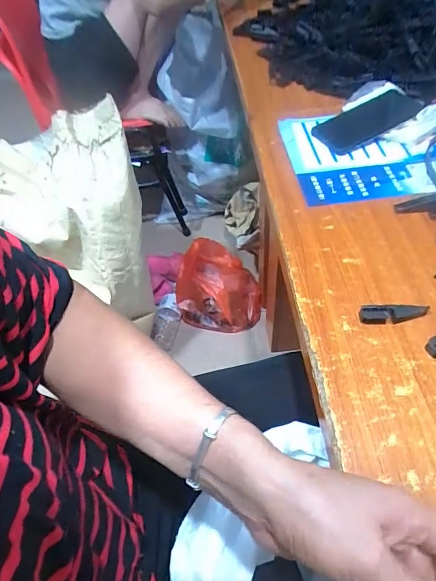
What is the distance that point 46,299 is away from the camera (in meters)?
0.29

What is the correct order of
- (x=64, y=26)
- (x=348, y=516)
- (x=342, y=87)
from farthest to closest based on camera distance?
(x=64, y=26) → (x=342, y=87) → (x=348, y=516)

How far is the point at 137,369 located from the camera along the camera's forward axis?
277 mm

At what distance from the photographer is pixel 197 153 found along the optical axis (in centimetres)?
110.6

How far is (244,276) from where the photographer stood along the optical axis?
44.06 inches

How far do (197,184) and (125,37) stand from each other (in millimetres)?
426

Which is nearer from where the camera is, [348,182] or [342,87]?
[348,182]

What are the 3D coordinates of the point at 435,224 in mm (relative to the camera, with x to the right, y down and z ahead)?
(267, -81, 482)

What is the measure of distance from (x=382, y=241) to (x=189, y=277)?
26.85 inches

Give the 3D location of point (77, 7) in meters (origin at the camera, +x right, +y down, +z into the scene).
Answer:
(-0.328, -0.662, 0.921)

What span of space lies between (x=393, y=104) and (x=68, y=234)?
631 mm

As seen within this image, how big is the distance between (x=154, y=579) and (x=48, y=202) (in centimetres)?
73.2

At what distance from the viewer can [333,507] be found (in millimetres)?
219

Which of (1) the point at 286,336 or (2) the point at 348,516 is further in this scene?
(1) the point at 286,336

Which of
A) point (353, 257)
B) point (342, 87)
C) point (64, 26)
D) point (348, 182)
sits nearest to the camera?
point (353, 257)

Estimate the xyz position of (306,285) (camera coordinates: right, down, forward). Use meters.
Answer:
(0.097, -0.006, 0.433)

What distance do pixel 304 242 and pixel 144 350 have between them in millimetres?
259

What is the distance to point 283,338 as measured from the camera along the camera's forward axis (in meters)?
0.81

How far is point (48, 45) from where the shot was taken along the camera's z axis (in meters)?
1.00

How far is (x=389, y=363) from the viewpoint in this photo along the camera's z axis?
36.9 centimetres

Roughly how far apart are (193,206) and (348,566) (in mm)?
1250

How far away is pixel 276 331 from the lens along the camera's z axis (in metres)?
0.82

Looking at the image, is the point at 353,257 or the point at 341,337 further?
the point at 353,257
